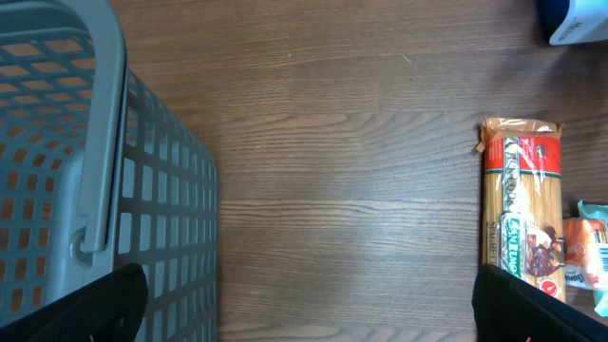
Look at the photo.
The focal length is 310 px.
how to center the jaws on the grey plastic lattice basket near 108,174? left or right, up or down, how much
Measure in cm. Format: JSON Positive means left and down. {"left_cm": 10.1, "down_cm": -0.1}
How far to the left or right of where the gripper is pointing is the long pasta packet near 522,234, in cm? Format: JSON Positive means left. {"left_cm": -25.4}
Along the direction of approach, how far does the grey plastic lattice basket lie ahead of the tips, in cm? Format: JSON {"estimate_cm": 7.1}
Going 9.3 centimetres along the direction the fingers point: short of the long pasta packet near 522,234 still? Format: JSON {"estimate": true}
